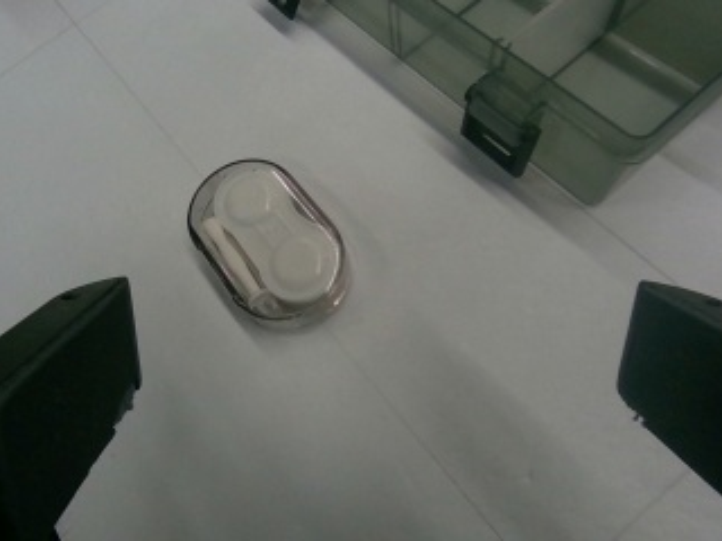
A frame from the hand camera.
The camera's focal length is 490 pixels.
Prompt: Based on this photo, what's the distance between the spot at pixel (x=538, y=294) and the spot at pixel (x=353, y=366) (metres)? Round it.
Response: About 0.06 metres apart.

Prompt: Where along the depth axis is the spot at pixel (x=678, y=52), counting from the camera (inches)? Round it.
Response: Maybe 7 inches.

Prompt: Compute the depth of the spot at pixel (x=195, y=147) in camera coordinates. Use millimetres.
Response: Maybe 199 millimetres.

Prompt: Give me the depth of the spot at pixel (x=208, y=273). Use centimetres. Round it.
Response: That's 18 centimetres.

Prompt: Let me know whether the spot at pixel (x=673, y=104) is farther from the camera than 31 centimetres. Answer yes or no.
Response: no

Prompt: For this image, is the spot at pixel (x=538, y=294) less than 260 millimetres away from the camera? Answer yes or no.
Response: yes

